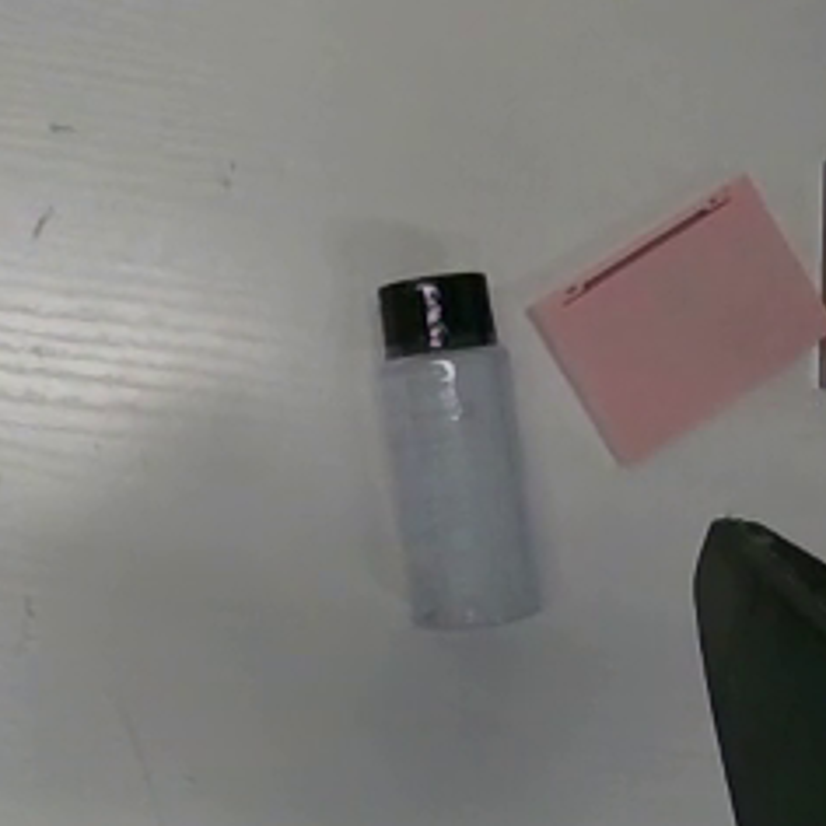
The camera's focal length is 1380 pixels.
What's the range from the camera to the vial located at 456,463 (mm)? 349
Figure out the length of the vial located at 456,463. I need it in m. 0.089
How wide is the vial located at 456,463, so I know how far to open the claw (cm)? 3.3
